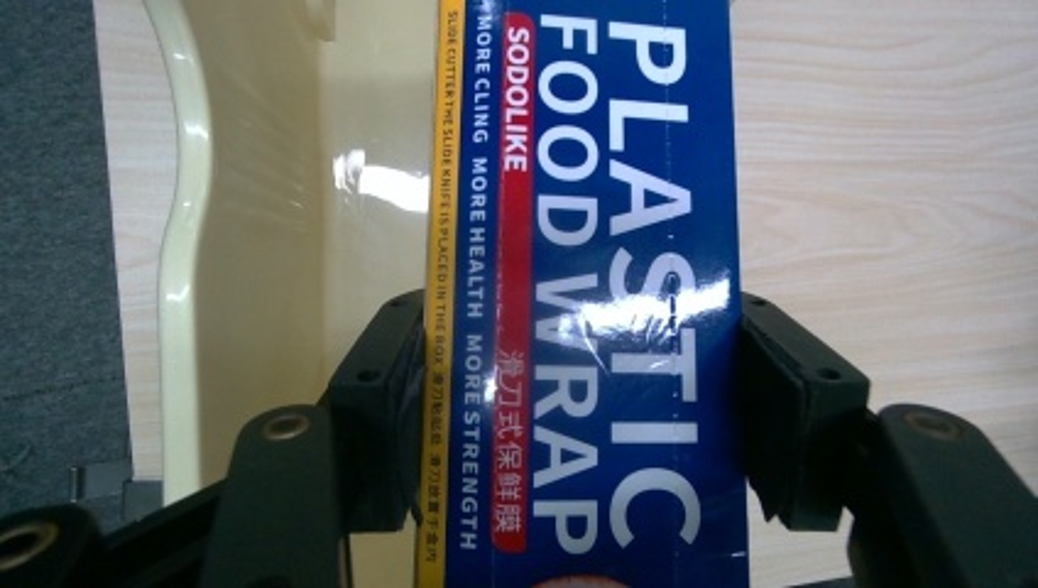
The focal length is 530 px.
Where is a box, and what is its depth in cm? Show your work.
Position in the image: (586, 491)
Opposite edges: (427, 292), (738, 292)
Size in the image = 738 - 427 = 311 px
Physical size ~ 5.4 cm
Depth = focal length * physical size / size in the image = 530 * 5.4 / 311 = 9.2 cm
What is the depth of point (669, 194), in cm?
9.4
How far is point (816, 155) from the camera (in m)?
0.354
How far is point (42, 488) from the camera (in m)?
0.972
